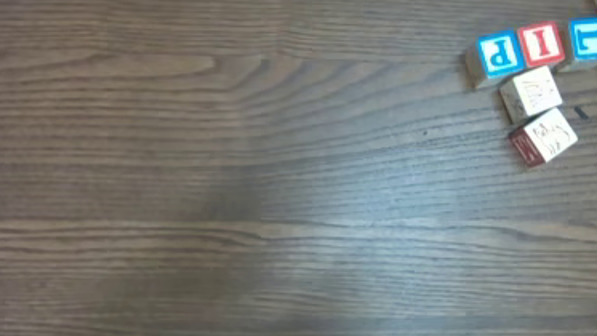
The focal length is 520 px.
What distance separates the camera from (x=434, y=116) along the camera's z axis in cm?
39.3

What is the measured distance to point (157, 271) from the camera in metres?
0.382

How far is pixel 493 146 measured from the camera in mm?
389

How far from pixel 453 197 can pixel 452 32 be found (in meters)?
0.129

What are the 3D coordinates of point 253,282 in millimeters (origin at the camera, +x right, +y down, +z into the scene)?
(-31, 83, 379)

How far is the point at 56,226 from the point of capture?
15.29 inches

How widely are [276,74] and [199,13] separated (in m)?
0.073

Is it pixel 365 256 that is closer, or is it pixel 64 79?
pixel 365 256

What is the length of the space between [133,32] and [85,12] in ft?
0.124

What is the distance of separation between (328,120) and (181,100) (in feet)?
0.357

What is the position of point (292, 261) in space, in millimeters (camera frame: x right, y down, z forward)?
(-4, 69, 381)

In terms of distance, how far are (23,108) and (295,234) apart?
21.4 cm

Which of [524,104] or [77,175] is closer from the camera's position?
[524,104]

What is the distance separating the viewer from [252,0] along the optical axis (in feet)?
1.344

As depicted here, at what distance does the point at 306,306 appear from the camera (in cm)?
37.6

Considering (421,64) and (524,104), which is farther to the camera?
(421,64)

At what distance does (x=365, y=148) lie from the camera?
0.391 meters

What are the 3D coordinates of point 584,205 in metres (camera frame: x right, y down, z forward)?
(0.224, 0.029, 0.380)

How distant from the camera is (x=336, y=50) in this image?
0.402 metres

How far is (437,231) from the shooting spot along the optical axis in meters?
0.380

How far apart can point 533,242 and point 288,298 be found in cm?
19.1
